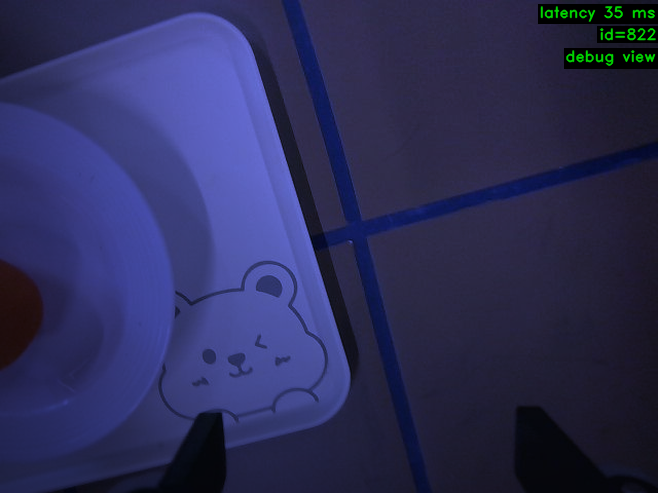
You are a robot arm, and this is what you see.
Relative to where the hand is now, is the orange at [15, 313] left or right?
left
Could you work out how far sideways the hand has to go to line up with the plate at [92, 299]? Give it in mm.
168 to the left
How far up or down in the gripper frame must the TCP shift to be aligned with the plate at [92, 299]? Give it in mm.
6 up
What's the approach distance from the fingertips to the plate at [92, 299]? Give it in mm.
153
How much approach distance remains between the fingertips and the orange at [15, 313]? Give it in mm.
129
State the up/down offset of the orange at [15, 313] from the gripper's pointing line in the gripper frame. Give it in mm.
3 up
